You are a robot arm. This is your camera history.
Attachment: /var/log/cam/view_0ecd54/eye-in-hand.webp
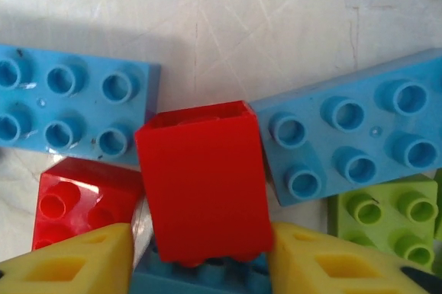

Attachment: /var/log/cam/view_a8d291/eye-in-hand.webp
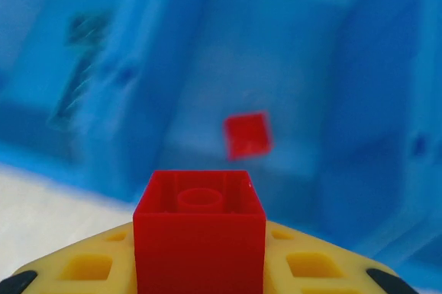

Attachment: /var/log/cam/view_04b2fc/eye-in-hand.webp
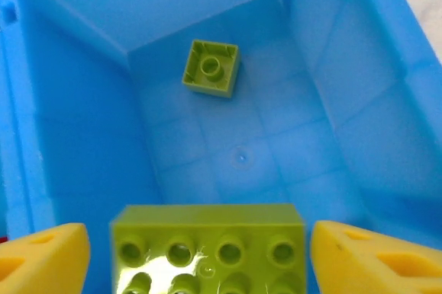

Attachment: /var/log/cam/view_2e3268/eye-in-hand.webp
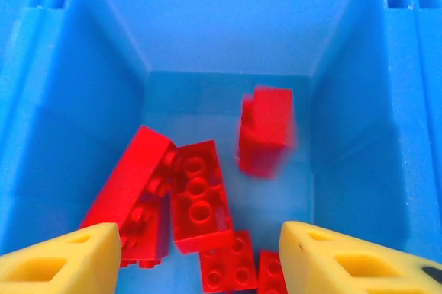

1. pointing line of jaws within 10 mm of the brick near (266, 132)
No.
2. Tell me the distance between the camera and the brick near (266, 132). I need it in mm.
The depth is 154 mm.
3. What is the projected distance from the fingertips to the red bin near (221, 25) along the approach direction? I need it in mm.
Estimated 116 mm.
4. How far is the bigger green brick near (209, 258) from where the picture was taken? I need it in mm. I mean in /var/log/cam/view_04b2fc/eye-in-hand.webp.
Its depth is about 86 mm.
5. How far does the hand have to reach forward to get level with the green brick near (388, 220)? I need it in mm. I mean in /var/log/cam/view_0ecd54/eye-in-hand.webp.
About 8 mm along the axis.
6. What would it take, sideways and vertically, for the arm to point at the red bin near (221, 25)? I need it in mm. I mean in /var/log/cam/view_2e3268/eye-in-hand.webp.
Move the gripper 14 mm to the right and 47 mm up.
